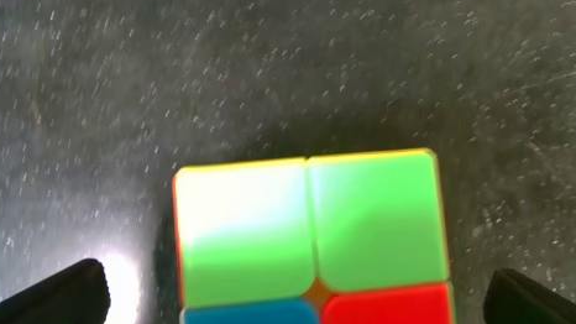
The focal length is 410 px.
depth of the black table located at (x=273, y=32): 12 cm
straight-line distance the surface at (x=389, y=202) to the black table located at (x=273, y=32): 7 cm
the puzzle cube located at (x=314, y=229) distance from viewpoint: 8 cm
Euclidean the puzzle cube located at (x=314, y=229)–the surface at (x=277, y=73): 6 cm
the surface at (x=389, y=202) camera range: 8 cm
3D dist the surface at (x=296, y=14) to the surface at (x=493, y=19): 6 cm
